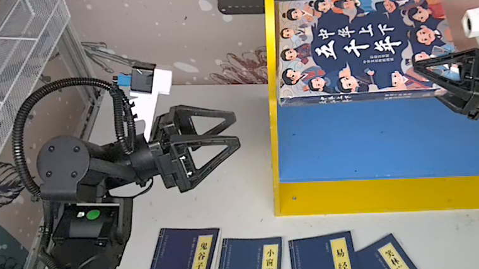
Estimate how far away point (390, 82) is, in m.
0.596
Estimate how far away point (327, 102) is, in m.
0.612
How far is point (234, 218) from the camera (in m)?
0.980
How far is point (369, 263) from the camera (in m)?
0.904
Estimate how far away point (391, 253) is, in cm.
91.3
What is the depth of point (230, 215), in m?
0.990
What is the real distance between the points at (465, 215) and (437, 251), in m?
0.120
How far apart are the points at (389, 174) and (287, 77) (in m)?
0.365
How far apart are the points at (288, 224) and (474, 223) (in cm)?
39.3
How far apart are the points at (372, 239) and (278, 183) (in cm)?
23.1
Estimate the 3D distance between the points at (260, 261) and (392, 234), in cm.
27.9
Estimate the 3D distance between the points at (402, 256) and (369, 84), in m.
0.457
